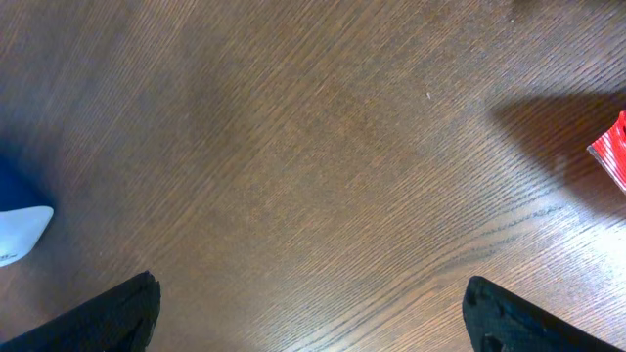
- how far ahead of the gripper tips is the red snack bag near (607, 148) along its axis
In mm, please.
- Around 75 mm to go.
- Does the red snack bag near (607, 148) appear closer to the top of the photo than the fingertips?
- Yes.
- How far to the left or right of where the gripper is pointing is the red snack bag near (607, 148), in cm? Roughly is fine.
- Just about 15 cm to the right.
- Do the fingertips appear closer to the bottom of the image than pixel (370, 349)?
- No.
